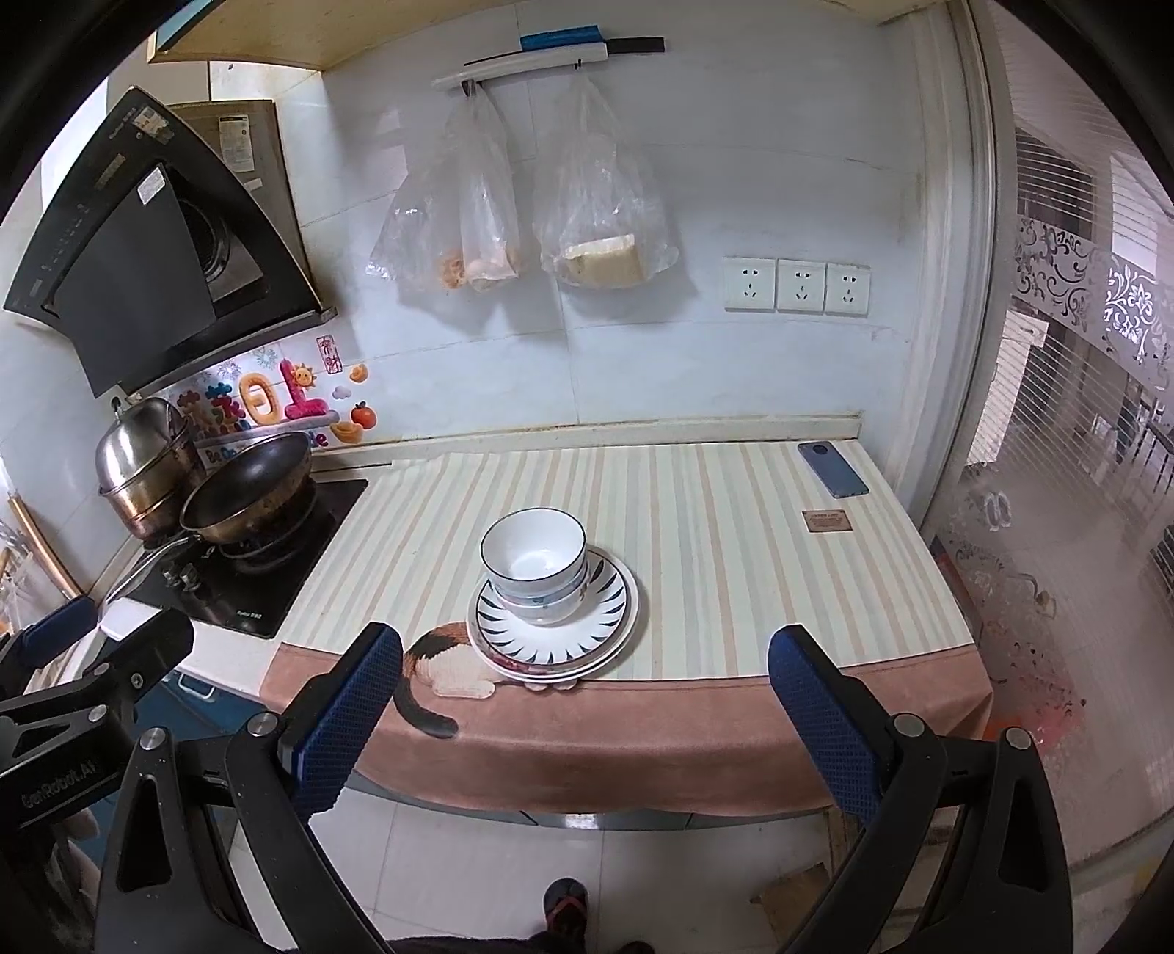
1. A puck slides from the phone horizontally toward the left border of the image. Will it go over the image's central vertical line?
Yes
2. Is a left pan the correct fix for the phone being off-centre?
No
